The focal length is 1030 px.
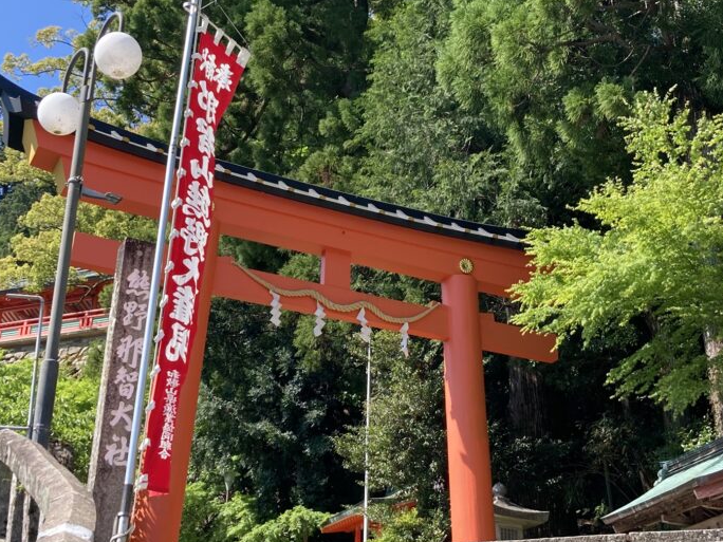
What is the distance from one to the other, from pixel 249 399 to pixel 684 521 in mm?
10711

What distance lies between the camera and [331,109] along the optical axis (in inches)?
825

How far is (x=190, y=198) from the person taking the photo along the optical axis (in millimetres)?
10024

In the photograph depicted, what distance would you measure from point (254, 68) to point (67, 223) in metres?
13.6

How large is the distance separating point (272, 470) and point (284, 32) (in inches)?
340

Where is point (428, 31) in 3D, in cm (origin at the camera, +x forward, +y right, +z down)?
(1995, 130, -463)

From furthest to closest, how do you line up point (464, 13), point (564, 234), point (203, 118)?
1. point (464, 13)
2. point (564, 234)
3. point (203, 118)

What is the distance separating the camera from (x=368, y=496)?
1858 cm

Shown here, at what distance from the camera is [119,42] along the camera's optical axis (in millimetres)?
7528

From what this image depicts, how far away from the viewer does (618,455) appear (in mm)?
16459

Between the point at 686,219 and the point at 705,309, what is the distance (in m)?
1.07

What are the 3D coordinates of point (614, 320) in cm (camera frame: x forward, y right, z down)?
(1494, 369, 72)

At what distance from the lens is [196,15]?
10547 millimetres

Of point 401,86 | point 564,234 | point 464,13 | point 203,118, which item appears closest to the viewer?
point 203,118

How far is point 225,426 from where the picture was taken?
20325 millimetres

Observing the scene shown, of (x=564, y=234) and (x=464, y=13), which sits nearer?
(x=564, y=234)

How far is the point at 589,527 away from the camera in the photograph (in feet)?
55.7

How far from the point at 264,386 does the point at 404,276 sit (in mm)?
4355

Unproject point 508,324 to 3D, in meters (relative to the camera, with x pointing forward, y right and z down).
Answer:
(15.48, 2.22, 0.81)

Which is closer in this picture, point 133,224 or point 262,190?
point 262,190

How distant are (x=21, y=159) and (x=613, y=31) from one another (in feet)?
69.7

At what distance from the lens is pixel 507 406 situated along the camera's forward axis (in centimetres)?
1788

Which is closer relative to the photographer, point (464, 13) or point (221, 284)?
point (221, 284)
